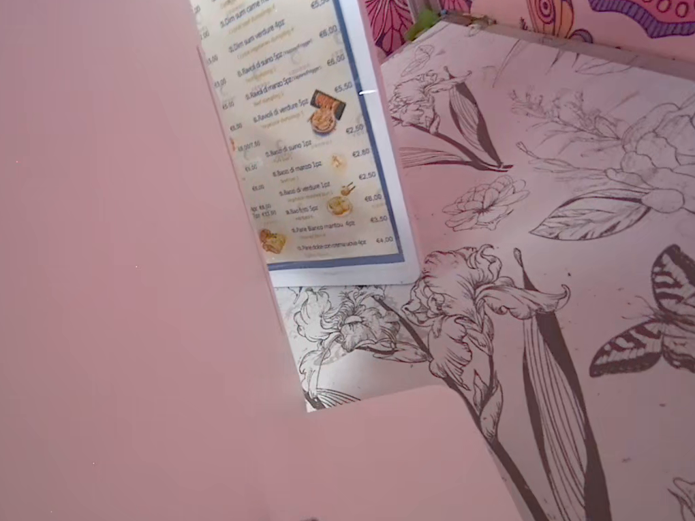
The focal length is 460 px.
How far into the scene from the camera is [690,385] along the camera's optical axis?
271 millimetres

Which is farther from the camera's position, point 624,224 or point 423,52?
point 423,52

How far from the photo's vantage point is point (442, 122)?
537 mm

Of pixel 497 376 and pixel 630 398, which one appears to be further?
pixel 497 376

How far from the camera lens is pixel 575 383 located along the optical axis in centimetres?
29.2

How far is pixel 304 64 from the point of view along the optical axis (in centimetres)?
34.8

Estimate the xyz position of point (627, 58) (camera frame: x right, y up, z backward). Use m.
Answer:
(0.247, 0.170, -0.496)

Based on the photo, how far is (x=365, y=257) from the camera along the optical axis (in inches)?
15.81

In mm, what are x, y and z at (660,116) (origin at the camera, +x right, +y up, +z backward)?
(228, 99, -411)

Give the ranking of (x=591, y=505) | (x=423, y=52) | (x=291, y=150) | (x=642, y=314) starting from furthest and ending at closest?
(x=423, y=52) → (x=291, y=150) → (x=642, y=314) → (x=591, y=505)

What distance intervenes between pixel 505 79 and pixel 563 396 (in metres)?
0.354

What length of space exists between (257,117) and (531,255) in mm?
233

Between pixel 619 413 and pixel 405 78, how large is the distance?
48.4 centimetres

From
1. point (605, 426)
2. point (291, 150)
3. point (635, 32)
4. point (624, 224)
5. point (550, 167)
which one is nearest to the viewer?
point (605, 426)

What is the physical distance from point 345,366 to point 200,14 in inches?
11.23

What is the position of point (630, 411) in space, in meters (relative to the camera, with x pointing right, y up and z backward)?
(0.144, -0.075, -0.272)

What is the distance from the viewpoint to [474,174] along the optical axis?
0.457 metres

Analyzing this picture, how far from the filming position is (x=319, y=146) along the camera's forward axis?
37.4 centimetres

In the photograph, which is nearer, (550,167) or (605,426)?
(605,426)

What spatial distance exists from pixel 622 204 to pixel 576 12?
0.883ft

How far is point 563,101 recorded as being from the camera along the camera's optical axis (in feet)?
1.555

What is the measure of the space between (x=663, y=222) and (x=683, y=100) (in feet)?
0.394

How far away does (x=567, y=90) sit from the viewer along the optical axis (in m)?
0.480
